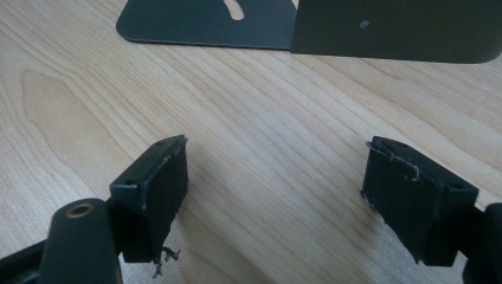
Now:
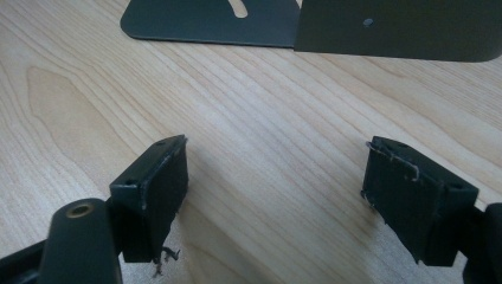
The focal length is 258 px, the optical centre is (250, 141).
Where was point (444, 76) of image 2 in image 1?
[441, 78]
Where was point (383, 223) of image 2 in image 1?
[381, 224]
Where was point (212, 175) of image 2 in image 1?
[208, 179]
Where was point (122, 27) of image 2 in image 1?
[118, 30]
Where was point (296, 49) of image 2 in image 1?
[293, 51]
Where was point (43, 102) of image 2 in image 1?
[38, 106]
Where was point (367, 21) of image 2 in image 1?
[364, 24]
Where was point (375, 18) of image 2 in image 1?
[372, 20]
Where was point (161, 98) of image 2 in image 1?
[157, 102]
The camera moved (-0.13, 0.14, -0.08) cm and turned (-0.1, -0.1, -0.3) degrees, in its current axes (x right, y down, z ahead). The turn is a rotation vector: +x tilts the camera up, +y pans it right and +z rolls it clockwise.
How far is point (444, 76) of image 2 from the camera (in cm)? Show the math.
In image 1: (441, 78)
Lens distortion: small
Without the rotation = (441, 78) rotated by (0.1, 0.1, 0.3) degrees = (442, 78)
Shift in x = 442 − 444 = -2 px, too small to triangulate
Estimated depth ≈ 13.2 cm
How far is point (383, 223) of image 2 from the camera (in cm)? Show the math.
In image 1: (381, 224)
Lens distortion: small
Without the rotation = (381, 224) rotated by (0.1, 0.1, 0.3) degrees = (381, 224)
Shift in x = 381 − 383 = -2 px, too small to triangulate
Estimated depth ≈ 9.7 cm
